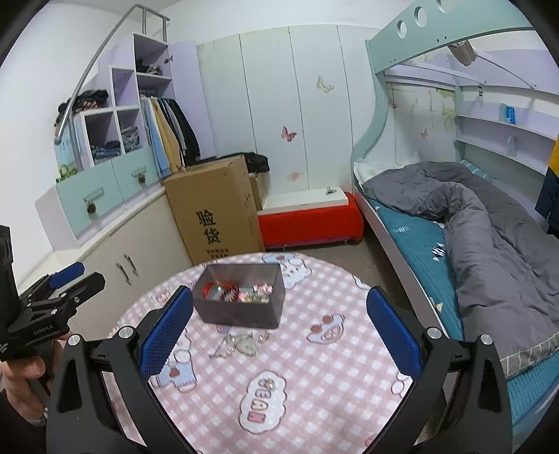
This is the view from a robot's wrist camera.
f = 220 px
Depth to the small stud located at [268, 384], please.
Around 231 mm.
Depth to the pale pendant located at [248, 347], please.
Around 290 mm.
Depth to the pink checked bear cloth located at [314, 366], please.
Around 246 mm.
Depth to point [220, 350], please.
Around 289 mm.
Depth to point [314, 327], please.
Around 307 mm.
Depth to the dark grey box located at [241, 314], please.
Around 309 mm.
